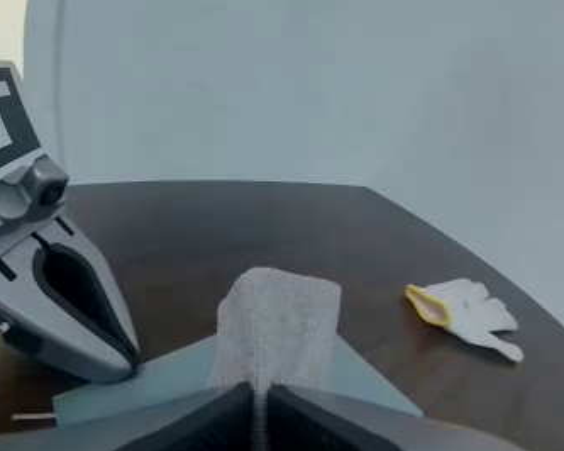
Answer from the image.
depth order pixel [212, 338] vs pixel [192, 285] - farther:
Pixel [192, 285].
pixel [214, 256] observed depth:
31 cm.
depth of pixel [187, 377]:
15 cm.
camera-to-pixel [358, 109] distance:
82 cm.
